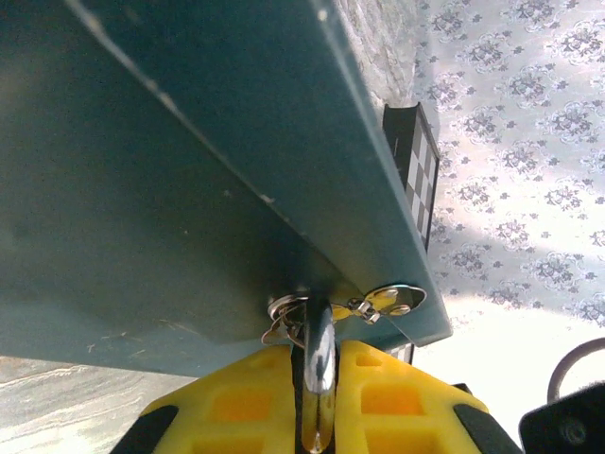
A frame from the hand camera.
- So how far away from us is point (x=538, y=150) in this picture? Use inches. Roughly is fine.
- 22 in
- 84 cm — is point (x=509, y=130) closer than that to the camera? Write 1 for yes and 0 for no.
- 1
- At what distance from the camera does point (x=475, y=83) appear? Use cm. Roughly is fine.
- 59 cm
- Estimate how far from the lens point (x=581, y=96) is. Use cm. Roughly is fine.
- 52 cm
